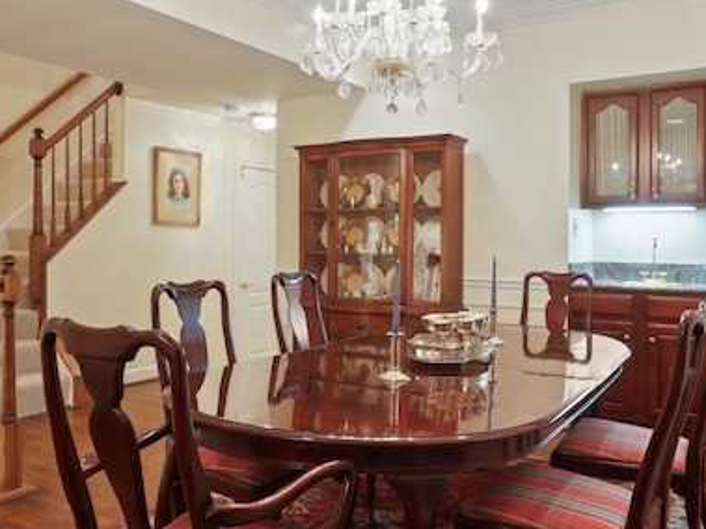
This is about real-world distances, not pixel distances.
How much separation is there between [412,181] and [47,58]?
2506 mm

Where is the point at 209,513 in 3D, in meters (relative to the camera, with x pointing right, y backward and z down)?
(-0.27, -1.28, 0.46)

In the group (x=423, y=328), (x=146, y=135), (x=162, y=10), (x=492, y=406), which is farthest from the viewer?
(x=146, y=135)

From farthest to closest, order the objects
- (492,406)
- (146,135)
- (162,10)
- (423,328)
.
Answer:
(146,135) → (423,328) → (162,10) → (492,406)

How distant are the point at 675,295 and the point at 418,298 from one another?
1589 mm

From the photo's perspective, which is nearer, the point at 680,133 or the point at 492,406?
the point at 492,406

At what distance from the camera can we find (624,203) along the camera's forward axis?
14.9ft

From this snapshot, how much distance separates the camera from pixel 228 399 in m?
1.92

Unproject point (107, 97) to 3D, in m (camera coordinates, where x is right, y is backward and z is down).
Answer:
(-2.16, -6.01, -1.47)

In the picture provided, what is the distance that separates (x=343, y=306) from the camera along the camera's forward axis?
4.88 meters

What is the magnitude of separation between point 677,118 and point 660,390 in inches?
67.4

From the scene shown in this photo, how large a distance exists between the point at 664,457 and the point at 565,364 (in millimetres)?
748

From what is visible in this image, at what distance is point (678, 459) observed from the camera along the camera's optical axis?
2.40 metres

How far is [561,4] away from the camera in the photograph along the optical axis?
4.43m

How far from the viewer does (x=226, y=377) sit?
222 cm

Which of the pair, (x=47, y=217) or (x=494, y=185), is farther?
(x=47, y=217)

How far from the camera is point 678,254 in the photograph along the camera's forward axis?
4.64 meters

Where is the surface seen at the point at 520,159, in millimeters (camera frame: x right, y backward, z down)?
(1129, -4667, -711)

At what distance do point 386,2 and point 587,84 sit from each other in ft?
7.82

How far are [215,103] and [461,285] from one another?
2742mm

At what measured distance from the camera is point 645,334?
13.8ft

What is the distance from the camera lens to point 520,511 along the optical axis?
1.90m

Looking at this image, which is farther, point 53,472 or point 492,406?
point 53,472
